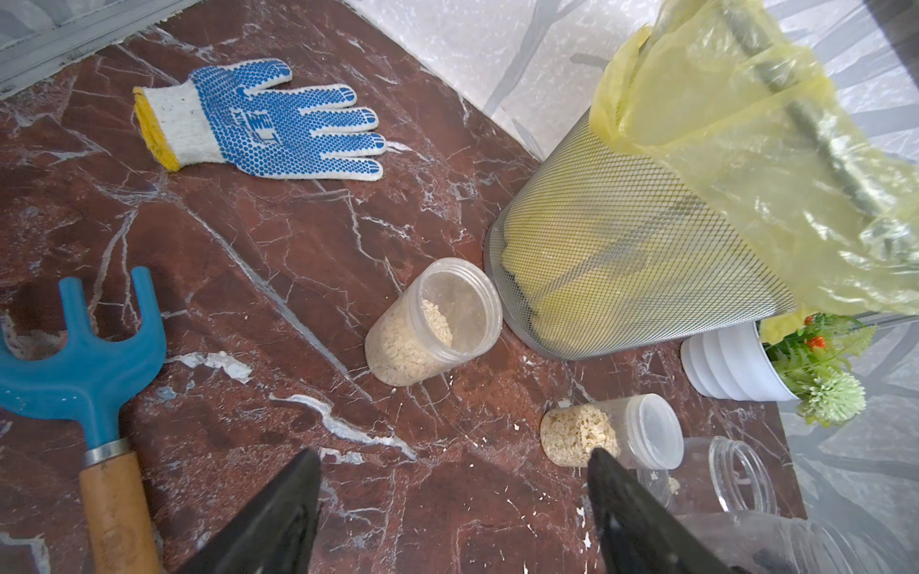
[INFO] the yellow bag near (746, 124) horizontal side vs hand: right
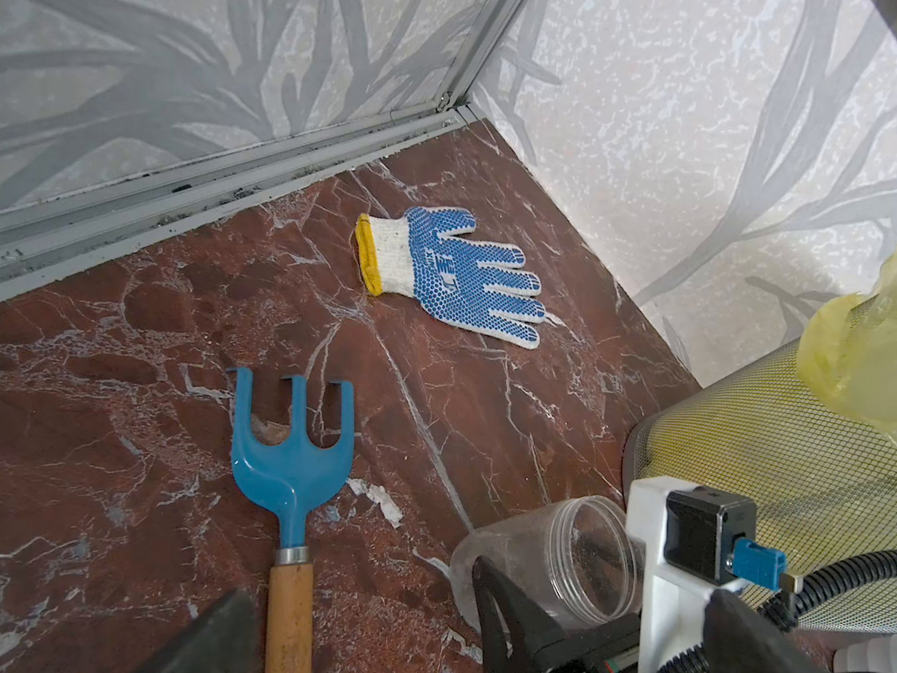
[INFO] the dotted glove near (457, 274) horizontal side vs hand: left
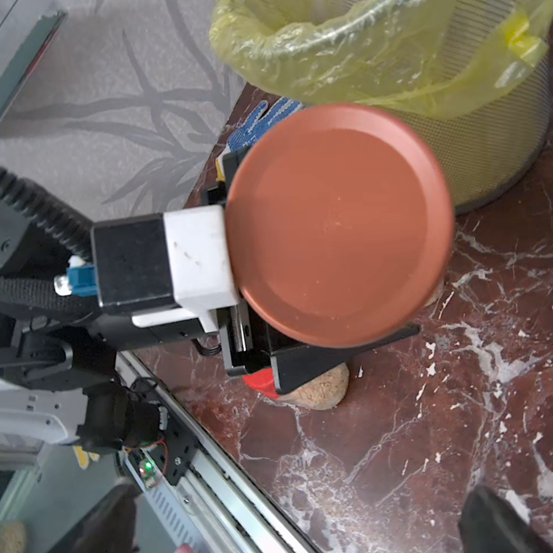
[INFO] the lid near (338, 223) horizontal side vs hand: right
